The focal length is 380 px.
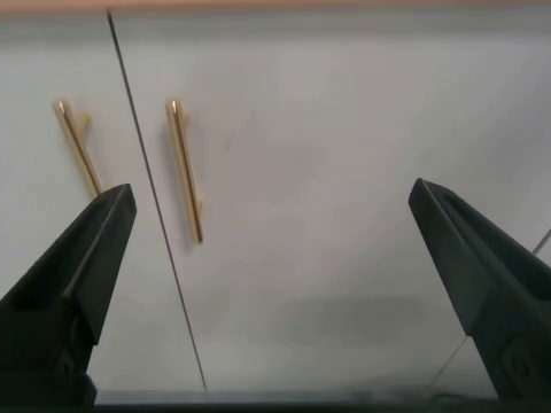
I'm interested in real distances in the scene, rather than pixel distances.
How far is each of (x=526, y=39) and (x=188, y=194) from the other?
9.94 inches

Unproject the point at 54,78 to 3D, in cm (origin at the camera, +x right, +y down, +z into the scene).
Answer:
(-14.7, -8.5, 23.6)

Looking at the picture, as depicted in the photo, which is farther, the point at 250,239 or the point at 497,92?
the point at 250,239

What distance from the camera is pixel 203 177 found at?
0.306 m

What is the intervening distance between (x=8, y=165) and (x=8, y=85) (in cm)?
7.7

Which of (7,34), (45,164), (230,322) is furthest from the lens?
(230,322)

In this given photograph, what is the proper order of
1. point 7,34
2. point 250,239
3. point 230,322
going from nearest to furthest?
1. point 7,34
2. point 250,239
3. point 230,322

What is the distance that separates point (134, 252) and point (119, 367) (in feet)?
1.069

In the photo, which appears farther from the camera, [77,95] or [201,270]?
[201,270]

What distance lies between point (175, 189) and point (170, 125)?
7.1cm

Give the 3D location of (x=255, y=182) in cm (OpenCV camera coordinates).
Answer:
(-1.8, -2.0, 31.3)

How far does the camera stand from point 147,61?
23.3 cm

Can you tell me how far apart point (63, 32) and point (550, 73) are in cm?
31.3

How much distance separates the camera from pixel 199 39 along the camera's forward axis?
0.225m

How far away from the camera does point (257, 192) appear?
0.321m

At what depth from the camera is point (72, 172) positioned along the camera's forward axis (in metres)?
0.294

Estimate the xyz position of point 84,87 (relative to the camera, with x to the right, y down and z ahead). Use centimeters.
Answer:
(-12.9, -8.0, 24.3)

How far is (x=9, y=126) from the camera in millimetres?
259

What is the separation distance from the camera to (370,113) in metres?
0.272

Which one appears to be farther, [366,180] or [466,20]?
[366,180]

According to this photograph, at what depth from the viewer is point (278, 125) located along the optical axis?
27.5cm

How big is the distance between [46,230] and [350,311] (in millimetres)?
359

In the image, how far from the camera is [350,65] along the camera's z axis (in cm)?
24.5
